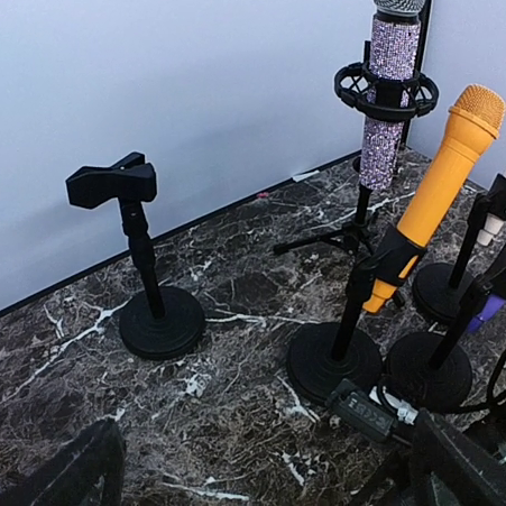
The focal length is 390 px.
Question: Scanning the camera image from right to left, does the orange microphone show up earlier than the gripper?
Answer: Yes

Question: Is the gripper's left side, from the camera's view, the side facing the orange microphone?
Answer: No

